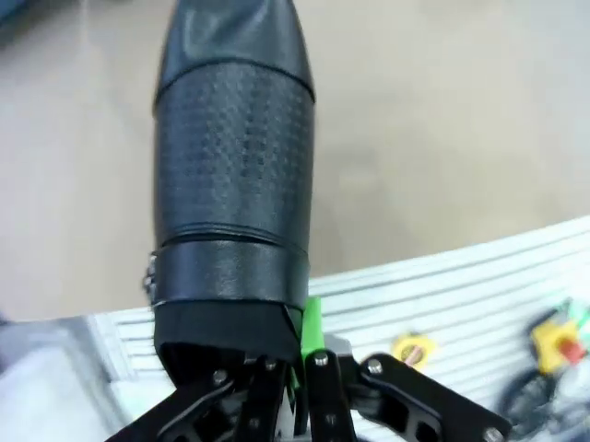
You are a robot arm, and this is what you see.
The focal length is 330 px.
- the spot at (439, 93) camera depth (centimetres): 27.5
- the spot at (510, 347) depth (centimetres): 46.2
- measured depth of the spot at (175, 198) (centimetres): 11.9
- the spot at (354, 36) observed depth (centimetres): 26.7
